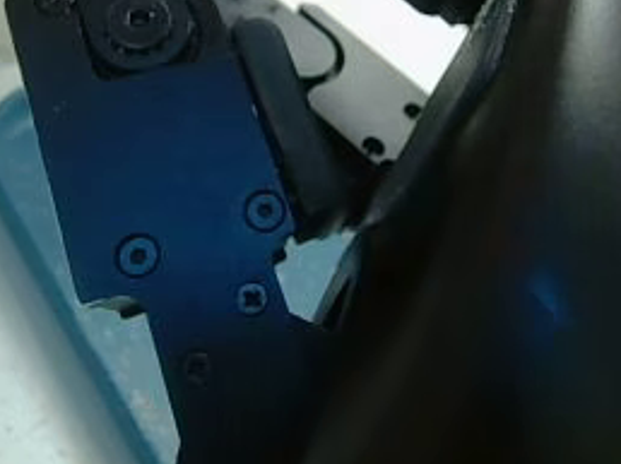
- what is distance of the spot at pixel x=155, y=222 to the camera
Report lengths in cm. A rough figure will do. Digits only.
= 7
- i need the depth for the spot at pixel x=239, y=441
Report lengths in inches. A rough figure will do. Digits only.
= 3
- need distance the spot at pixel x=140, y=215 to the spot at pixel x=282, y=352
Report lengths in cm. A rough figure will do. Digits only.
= 2
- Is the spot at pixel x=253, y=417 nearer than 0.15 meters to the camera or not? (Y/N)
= Y
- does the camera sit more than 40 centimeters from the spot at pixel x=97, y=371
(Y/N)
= N
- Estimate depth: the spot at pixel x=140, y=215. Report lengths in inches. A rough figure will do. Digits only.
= 3
